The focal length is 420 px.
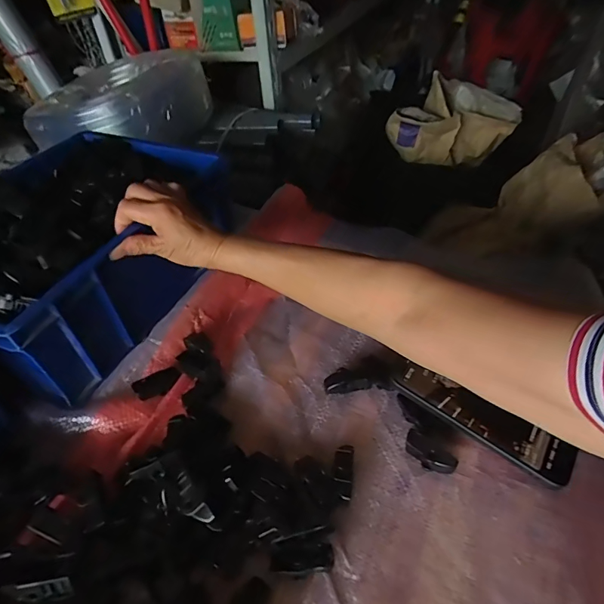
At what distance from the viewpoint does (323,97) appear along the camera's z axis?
46.47 inches

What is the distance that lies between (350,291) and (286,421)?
0.456ft

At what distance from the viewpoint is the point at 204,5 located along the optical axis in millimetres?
947

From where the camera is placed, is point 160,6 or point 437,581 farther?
point 160,6

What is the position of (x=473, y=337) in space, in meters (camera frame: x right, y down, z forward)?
(0.120, 0.025, 0.294)

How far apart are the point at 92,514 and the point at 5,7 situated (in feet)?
5.771

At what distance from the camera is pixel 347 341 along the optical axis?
471mm

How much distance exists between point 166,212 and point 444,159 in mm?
976

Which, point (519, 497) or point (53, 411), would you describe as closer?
point (519, 497)

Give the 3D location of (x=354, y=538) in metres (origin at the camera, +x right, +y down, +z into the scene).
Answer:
(0.041, 0.187, 0.332)

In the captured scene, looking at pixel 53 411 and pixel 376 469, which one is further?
pixel 53 411

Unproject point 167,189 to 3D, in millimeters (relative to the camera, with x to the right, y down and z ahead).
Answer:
(-144, -120, 450)

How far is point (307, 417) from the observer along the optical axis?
16.01 inches

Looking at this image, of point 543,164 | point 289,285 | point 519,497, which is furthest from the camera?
point 543,164

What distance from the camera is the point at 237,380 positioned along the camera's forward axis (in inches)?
16.86

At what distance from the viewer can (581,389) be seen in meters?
0.241

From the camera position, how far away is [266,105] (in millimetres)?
1015

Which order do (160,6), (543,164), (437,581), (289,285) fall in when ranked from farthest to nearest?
1. (160,6)
2. (543,164)
3. (289,285)
4. (437,581)

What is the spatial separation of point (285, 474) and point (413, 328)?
16.2 centimetres

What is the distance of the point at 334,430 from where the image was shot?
39.6 centimetres

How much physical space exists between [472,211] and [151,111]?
698 mm

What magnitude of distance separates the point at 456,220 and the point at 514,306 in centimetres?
72.7

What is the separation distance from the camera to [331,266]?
38.7 centimetres
